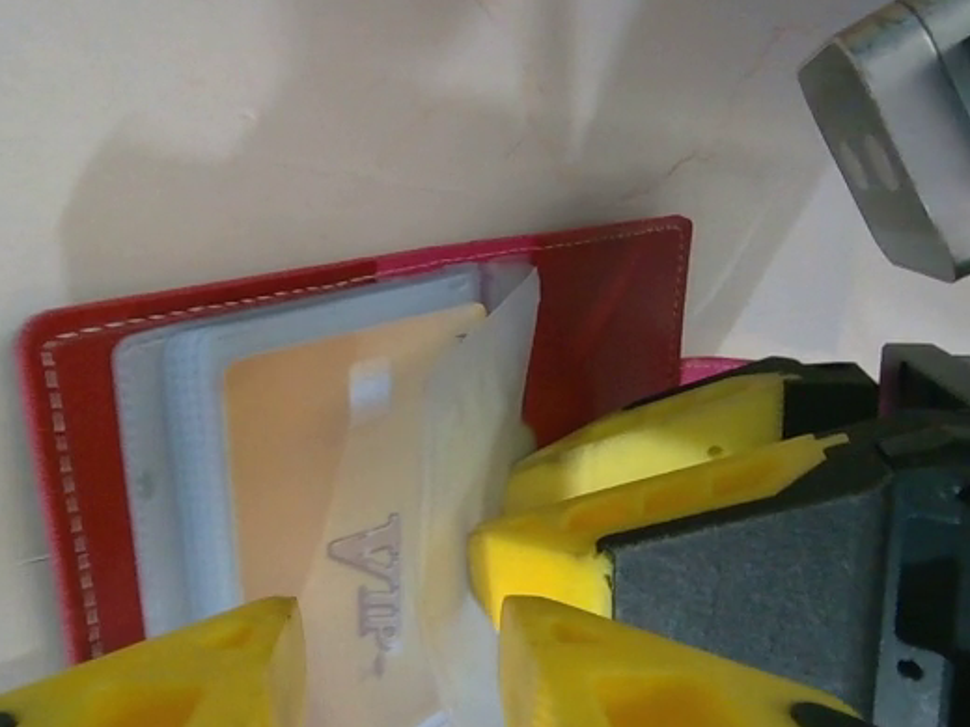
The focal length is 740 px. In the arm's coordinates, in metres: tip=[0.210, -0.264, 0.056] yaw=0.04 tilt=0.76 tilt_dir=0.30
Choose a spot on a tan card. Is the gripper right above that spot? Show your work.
Tan card: pixel (323, 530)
Spot straight below the gripper: (278, 550)
Offset right in the picture ≈ 0.008 m
Offset up in the picture ≈ 0.001 m
Picture right, in the arm's axes = (cos(yaw), sin(yaw)) = (cos(0.04), sin(0.04)) = (0.999, 0.040)
Picture up, in the arm's axes = (-sin(yaw), cos(yaw)) = (-0.040, 0.999)
Move = offset right × picture right + offset up × picture up = 0.008 × (0.999, 0.040) + 0.001 × (-0.040, 0.999) = (0.008, 0.001) m
Goal = tip + move = (0.210, -0.264) + (0.008, 0.001) = (0.218, -0.263) m
Distance to move = √(0.008² + 0.001²) = 0.008 m
Lined up (within 0.02 m)? 0.008 < 0.02, so yes
